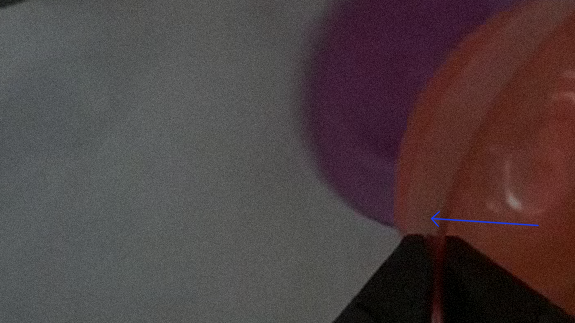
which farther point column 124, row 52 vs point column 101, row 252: Point column 101, row 252
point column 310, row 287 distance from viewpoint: 30.6 cm
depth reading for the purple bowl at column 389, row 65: 24.1 cm
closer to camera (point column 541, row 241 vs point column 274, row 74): Point column 541, row 241
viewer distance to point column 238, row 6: 24.2 cm
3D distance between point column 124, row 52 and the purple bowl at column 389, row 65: 11.6 cm
